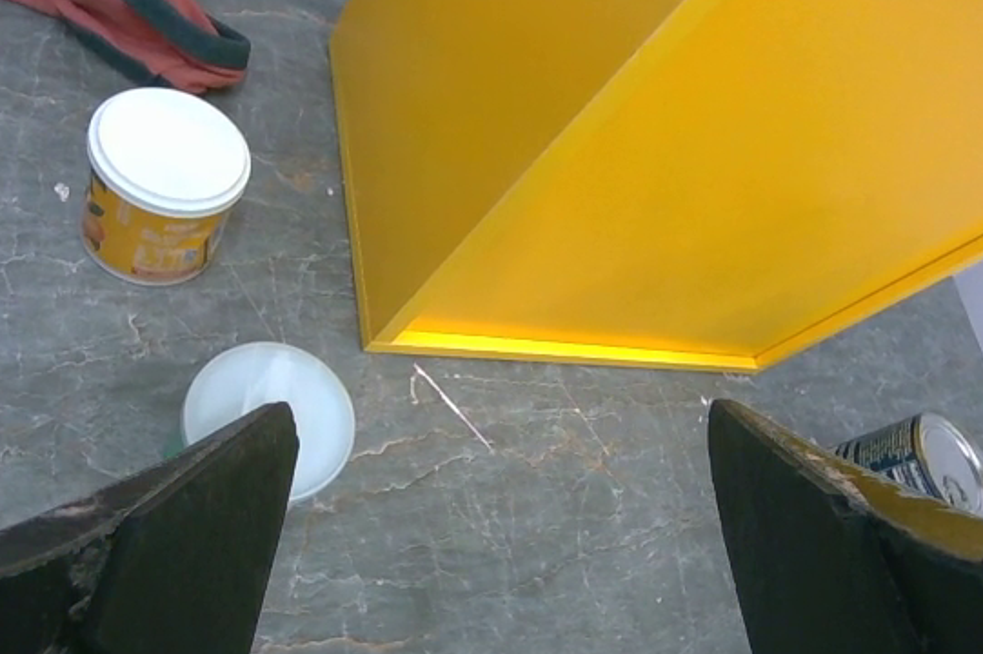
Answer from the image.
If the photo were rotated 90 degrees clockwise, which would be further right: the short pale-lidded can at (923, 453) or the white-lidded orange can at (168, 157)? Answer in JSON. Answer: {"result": "the white-lidded orange can"}
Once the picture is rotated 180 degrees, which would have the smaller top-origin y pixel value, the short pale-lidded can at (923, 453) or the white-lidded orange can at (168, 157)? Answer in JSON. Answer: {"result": "the short pale-lidded can"}
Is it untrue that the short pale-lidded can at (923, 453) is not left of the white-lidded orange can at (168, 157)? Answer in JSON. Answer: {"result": "no"}
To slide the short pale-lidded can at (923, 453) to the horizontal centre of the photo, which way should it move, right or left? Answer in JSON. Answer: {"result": "left"}
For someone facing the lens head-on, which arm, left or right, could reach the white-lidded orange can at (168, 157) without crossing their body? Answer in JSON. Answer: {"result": "right"}
